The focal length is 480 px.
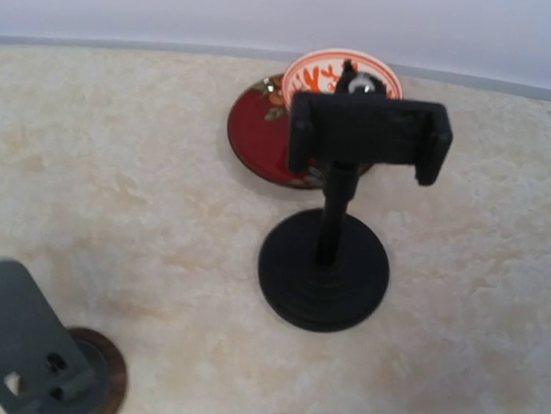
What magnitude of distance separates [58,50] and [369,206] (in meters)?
0.44

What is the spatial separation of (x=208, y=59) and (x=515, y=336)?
0.45m

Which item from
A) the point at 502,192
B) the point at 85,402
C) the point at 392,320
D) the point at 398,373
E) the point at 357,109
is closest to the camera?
the point at 357,109

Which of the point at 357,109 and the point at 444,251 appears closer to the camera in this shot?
the point at 357,109

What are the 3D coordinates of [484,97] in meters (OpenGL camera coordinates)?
(0.249, 0.130, -0.539)

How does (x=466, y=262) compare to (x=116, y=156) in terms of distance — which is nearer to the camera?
(x=466, y=262)

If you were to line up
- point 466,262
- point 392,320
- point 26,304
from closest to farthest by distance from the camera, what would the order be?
point 26,304 → point 392,320 → point 466,262

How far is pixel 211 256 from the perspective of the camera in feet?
1.38

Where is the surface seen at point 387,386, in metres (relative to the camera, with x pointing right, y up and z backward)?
(0.088, -0.140, -0.359)

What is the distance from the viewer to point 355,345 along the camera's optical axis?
14.86 inches

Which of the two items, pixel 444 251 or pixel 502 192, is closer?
pixel 444 251

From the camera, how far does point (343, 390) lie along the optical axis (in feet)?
1.17

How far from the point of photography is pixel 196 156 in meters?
0.48

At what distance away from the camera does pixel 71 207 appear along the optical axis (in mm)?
447

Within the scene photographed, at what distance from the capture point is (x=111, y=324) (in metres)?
0.38

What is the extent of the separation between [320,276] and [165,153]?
0.682 ft

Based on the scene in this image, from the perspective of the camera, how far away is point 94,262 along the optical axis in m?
0.42

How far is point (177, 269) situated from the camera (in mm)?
413

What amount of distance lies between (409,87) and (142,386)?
426 mm

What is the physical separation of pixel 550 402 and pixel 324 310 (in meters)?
0.21

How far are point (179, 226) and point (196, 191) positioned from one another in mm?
41

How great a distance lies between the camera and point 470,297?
0.40m

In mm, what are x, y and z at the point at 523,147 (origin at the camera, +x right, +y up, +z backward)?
(276, 66, -498)
